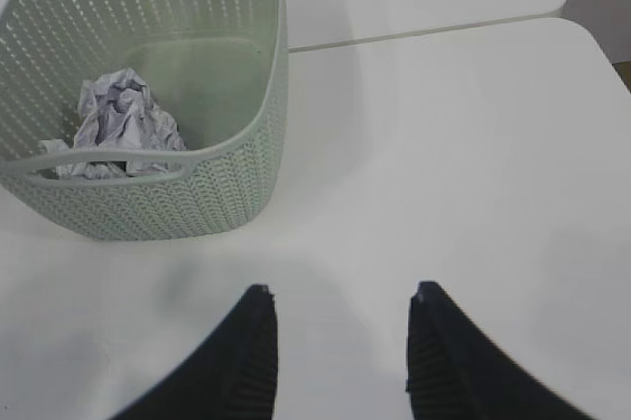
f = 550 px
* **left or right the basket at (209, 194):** Left
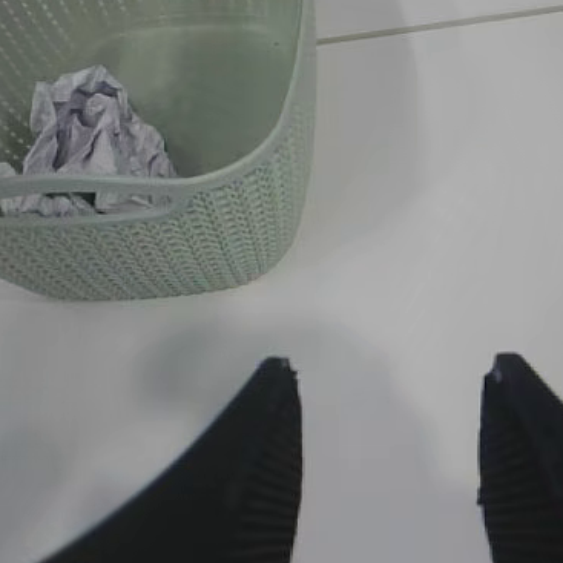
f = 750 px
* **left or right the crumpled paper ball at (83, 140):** Left
